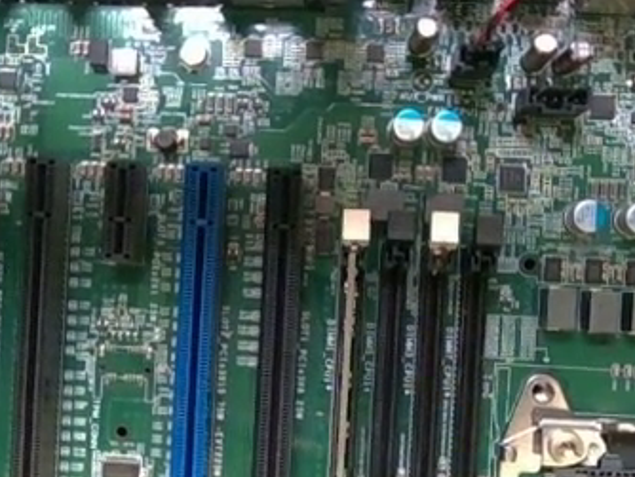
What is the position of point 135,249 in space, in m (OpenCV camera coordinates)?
(-0.045, 0.003, 0.185)

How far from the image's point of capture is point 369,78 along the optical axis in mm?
197

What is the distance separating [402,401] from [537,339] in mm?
38

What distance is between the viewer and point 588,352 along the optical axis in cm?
19.2

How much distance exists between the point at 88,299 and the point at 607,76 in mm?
146

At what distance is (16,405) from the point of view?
185 mm

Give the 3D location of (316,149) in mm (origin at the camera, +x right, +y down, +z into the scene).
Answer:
(0, -23, 196)

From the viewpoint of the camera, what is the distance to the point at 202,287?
183mm

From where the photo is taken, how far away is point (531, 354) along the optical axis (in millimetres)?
192

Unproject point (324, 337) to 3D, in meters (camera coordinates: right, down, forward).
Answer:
(0.002, 0.025, 0.192)

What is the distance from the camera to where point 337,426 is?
0.621 ft

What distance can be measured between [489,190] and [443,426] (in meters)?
0.061

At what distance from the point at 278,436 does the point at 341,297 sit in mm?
38

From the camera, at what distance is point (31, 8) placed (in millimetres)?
198

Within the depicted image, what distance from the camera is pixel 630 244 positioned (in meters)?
0.193

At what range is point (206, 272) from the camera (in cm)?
18.3

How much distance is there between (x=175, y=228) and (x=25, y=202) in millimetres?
38

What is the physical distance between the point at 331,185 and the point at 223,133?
0.103 feet
